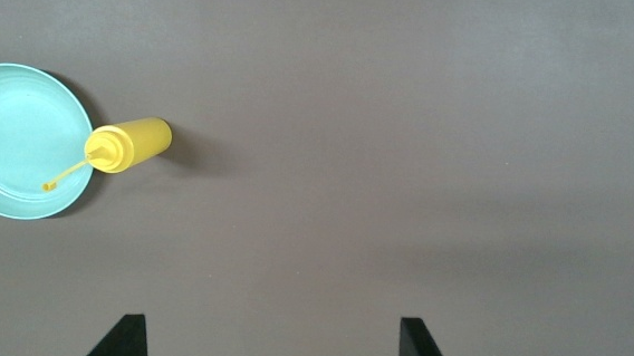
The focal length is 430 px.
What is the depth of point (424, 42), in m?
0.535
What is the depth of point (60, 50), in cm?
54.1
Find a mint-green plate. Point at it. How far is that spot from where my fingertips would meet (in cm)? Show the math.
Where the fingertips would meet: at (276, 326), depth ~ 16.4 cm
Mint-green plate: at (18, 127), depth ~ 55.6 cm
Forward = object depth - fingertip depth = 55.6 - 16.4 = 39.2 cm
Right of the fingertips ~ -36.2 cm
Down from the fingertips ~ -11.4 cm
Straight-line distance = sqrt(forward**2 + right**2 + down**2) = sqrt(39.2**2 + (-36.2)**2 + (-11.4)**2) = 54.6 cm
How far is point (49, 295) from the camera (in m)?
0.604
